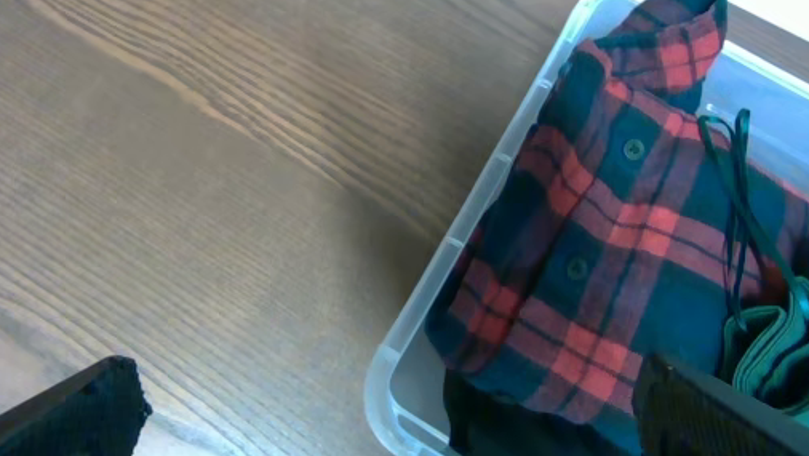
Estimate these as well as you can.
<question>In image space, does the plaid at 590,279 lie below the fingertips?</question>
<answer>no</answer>
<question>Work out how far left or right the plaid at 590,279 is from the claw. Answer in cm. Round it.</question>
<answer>right 10 cm</answer>
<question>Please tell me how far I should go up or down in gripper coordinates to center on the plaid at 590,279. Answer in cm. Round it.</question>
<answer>down 7 cm</answer>
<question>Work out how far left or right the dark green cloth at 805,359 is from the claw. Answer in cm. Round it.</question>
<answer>right 20 cm</answer>
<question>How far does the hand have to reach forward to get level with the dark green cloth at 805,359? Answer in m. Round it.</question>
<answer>0.11 m</answer>
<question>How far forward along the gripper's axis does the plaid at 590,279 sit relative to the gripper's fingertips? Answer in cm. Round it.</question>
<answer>13 cm</answer>
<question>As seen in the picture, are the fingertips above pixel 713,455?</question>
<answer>yes</answer>
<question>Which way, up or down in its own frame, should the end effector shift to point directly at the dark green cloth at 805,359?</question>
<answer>down</answer>
